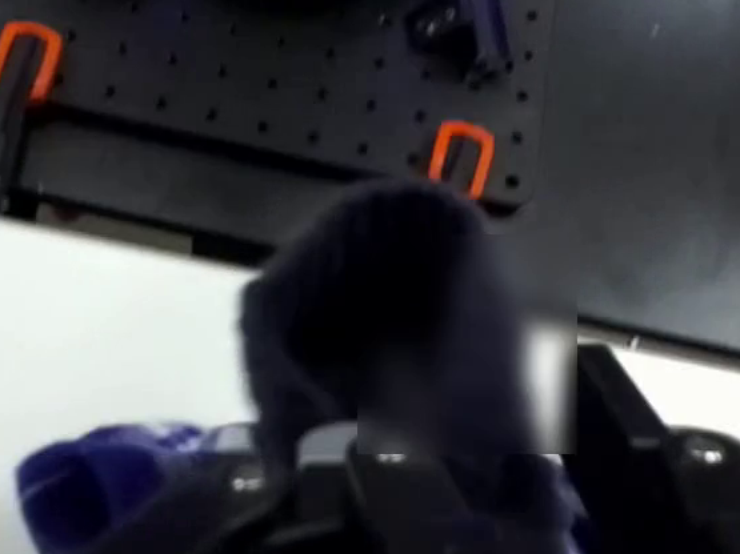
The estimated depth of pixel (x=411, y=157) from the camera is 49 cm.
The depth of pixel (x=118, y=368) is 37 cm.
Pixel (x=471, y=12) sits 50 cm from the camera.
As far as I can tell, pixel (x=152, y=396) is 37 cm from the camera.
Along the camera's viewing axis, pixel (x=32, y=417) is 36 cm out.
